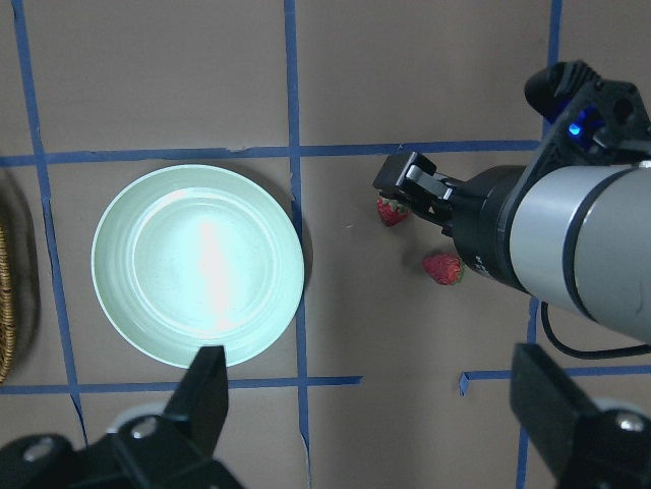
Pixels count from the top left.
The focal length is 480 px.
In this picture, how far from the camera is the point at 89,189?

0.440 metres.

the point at 176,182 vs the point at 587,106, which is further away

The point at 176,182.

Need the closer of the point at 540,354 and the point at 330,60 to the camera.

The point at 540,354.

Depth reading at the point at 360,344?

0.480 metres.

Could you tell me how far apart the point at 330,60 and the point at 540,354 really are?

0.348 metres.

How far is it from the point at 89,189 over to the point at 176,182?

0.086 metres.

Tell me the distance from the camera to the point at 259,121.

0.430 metres.

